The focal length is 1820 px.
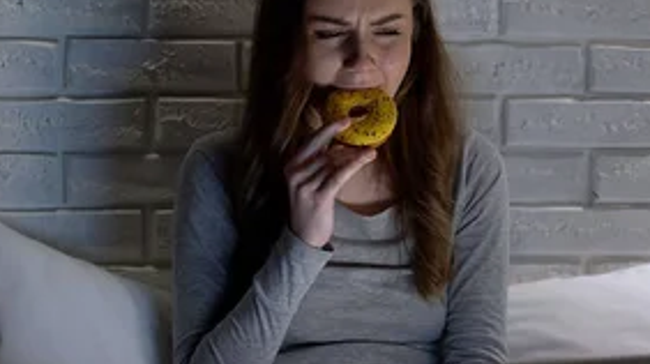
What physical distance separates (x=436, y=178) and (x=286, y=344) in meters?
0.32

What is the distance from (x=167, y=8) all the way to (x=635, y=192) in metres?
0.84

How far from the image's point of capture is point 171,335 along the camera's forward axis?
8.69 ft

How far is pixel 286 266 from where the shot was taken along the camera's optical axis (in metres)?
2.37

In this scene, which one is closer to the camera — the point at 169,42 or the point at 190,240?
the point at 190,240

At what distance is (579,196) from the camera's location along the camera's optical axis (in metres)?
3.06

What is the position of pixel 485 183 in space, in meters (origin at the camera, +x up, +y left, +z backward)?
(0.00, -0.23, -2.63)

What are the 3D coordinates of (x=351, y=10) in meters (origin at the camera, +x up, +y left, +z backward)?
(0.24, -0.04, -2.55)

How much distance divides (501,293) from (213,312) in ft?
1.36

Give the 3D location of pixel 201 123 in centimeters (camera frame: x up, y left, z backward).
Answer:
(10, 20, -297)

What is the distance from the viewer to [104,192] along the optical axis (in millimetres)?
2961

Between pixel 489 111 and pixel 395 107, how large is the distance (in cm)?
53

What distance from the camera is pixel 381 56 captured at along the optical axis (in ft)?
8.38

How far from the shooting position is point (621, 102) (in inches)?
121

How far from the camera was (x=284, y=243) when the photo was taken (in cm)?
238

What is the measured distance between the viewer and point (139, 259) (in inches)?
117

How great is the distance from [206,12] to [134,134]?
0.75ft

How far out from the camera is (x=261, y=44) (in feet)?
8.73

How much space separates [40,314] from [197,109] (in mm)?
529

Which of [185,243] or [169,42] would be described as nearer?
[185,243]
